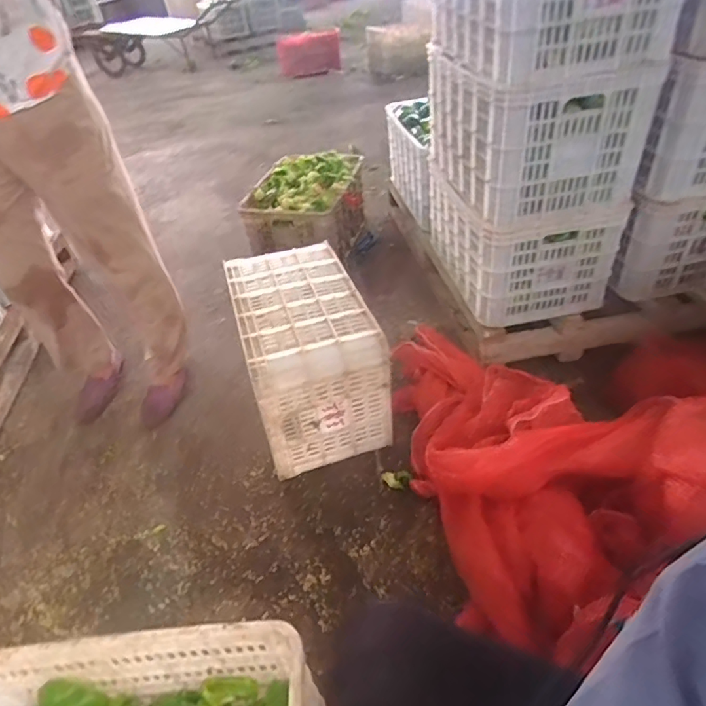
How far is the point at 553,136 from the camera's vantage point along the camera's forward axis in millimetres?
1043

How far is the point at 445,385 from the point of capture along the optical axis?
1.268 m

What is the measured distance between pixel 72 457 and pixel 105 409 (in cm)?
16.0

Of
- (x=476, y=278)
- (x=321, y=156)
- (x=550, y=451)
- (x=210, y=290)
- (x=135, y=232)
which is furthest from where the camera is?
(x=321, y=156)

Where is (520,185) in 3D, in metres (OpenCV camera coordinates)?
(0.360, -0.360, 1.084)

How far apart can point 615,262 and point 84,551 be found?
1.433 metres

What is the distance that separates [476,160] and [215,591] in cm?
105.7

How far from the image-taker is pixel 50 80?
899mm

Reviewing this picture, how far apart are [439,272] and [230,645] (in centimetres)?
120.6

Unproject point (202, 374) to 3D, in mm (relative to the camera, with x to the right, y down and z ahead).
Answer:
(-425, 62, 1424)

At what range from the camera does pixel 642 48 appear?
1.018 metres

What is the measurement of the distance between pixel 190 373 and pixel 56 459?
1.296 feet

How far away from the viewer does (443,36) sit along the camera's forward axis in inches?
46.59

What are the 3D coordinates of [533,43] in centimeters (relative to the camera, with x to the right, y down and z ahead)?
(33.1, -56.8, 92.4)

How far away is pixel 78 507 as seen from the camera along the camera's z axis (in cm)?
116.5

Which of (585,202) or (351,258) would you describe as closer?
(585,202)

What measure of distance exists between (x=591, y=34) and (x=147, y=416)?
1324mm

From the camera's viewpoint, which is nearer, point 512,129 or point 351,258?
point 512,129

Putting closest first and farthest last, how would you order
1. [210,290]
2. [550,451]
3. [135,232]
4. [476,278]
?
[550,451] < [135,232] < [476,278] < [210,290]

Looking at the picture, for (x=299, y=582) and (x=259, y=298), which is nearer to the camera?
(x=299, y=582)

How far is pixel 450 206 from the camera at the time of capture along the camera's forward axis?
4.393 feet

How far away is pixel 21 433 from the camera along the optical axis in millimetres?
1349

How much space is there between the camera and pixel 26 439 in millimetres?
1333
